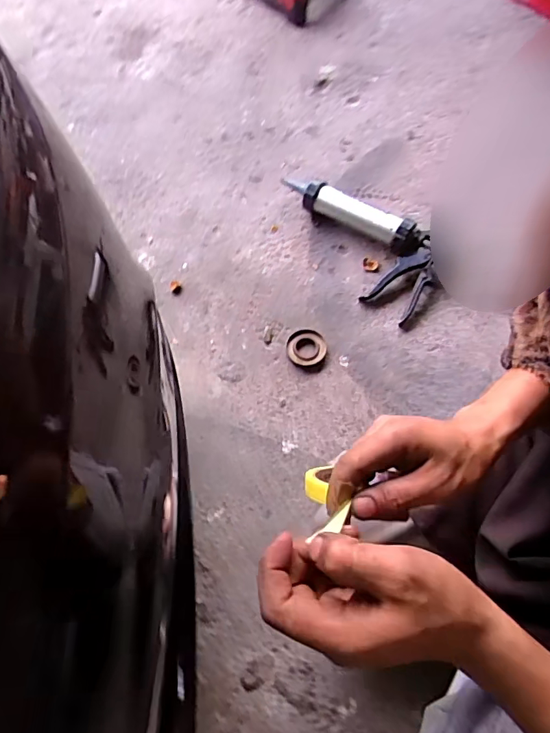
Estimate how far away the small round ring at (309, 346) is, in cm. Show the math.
Edge pixels: (286, 349), (327, 349)
Real size ≈ 8.0 cm
Size in pixels = 327 - 286 = 41 px
Focal length ≈ 470 px
Distance from the camera = focal length × real size / size in pixels = 470 × 8.0 / 41 = 91.7 cm
